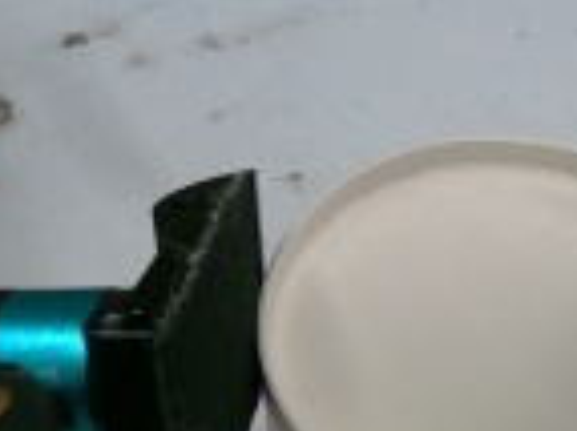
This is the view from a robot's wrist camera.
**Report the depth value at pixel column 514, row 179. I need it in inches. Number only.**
4.1

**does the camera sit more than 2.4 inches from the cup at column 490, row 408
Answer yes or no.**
Yes

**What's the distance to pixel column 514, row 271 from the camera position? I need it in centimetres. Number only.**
9.8

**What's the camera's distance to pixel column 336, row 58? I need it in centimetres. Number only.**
45.4

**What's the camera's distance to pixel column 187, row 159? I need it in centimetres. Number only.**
40.7

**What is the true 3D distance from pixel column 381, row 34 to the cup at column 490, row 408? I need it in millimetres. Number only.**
398

